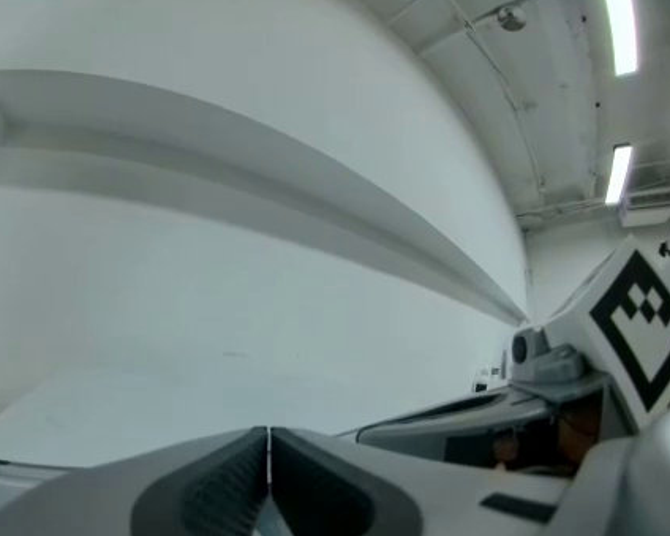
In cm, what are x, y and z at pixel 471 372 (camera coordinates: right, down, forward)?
(95.3, 65.5, 147.9)

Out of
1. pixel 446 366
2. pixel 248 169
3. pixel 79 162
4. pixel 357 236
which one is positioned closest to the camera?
pixel 79 162

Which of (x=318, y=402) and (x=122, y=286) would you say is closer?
(x=122, y=286)

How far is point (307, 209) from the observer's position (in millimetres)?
647

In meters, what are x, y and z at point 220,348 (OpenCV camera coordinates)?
(-0.222, 0.157, 0.411)

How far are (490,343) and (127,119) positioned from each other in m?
2.482

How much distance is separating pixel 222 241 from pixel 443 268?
43.59 inches

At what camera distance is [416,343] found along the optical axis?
3.107 ft

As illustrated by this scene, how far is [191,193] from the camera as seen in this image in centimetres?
43.3

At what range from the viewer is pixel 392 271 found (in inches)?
34.94

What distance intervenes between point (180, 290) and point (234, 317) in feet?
0.401

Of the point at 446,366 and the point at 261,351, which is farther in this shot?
the point at 446,366

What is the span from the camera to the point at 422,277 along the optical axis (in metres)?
1.054

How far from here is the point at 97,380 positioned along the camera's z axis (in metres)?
0.238

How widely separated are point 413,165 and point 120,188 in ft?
2.724

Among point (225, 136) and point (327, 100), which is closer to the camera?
point (225, 136)

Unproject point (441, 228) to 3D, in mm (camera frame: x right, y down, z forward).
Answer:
(390, -149, 889)

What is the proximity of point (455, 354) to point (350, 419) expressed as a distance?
89.1cm

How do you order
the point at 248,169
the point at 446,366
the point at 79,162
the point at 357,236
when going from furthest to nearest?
the point at 446,366, the point at 357,236, the point at 248,169, the point at 79,162

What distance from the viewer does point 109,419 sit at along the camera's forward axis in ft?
0.765

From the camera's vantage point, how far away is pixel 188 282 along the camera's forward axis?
39.4cm

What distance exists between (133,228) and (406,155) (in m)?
0.807

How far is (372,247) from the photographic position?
32.28 inches
